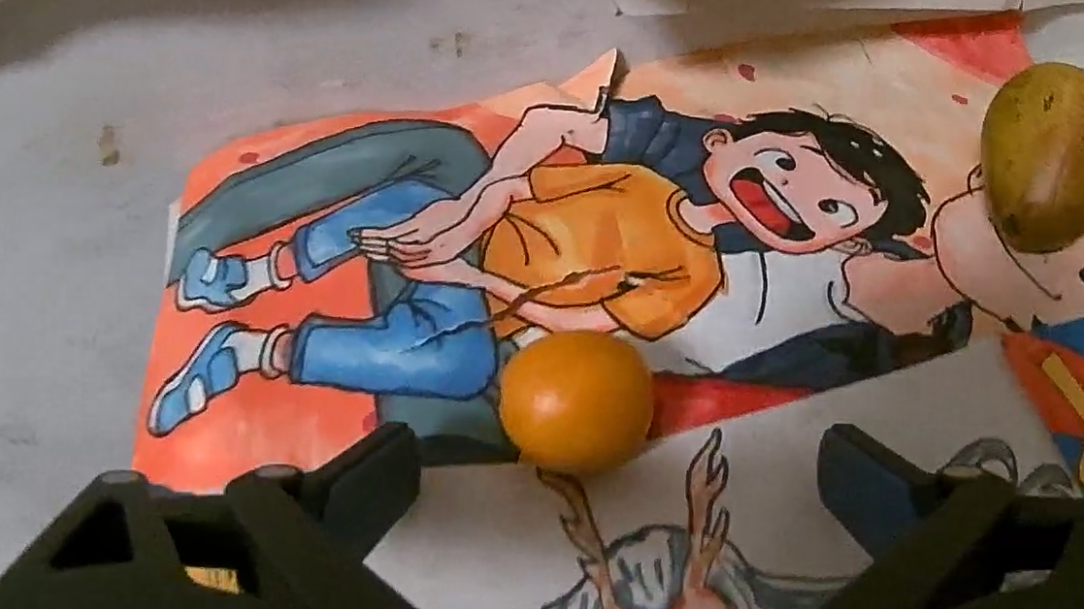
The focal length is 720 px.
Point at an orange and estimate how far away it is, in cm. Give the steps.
Location: (574, 410)
Edge pixels: (501, 403), (652, 403)
Apparent size = 652 - 501 = 151 px
Real size ≈ 3.3 cm
Distance = focal length × real size / apparent size = 720 × 3.3 / 151 = 15.7 cm
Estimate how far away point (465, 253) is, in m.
0.21
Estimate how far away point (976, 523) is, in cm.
7.9
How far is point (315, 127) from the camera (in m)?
0.25
